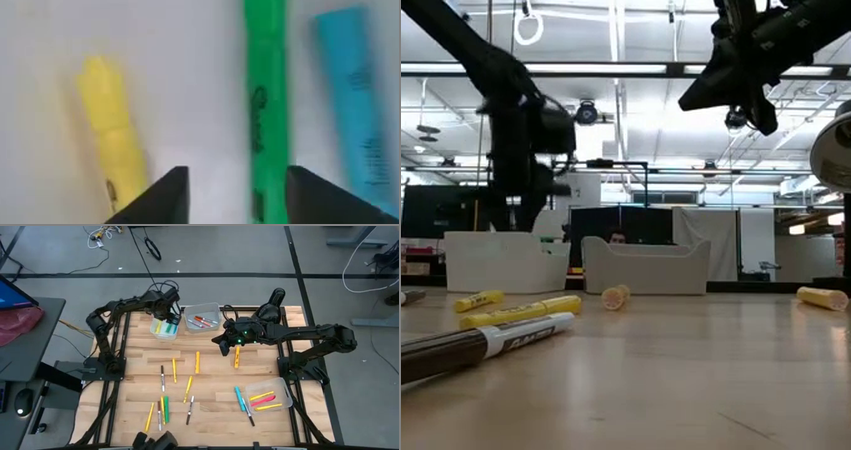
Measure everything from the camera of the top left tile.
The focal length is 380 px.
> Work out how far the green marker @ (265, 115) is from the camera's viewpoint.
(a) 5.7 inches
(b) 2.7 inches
a
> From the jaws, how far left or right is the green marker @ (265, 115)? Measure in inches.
Right by 0.5 inches.
